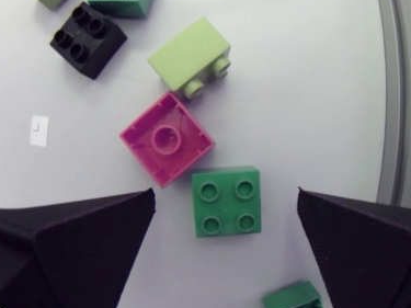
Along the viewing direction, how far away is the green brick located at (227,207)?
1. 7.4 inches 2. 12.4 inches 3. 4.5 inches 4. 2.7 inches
3. 4.5 inches
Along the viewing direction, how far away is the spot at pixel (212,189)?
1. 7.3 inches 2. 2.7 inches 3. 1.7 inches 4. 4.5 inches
4. 4.5 inches
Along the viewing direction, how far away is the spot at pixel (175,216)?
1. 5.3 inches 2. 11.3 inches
1. 5.3 inches
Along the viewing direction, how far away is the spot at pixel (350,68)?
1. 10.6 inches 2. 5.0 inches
2. 5.0 inches
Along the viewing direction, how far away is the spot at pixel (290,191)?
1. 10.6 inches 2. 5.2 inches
2. 5.2 inches
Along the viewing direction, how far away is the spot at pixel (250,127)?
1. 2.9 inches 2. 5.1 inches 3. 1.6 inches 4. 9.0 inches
2. 5.1 inches
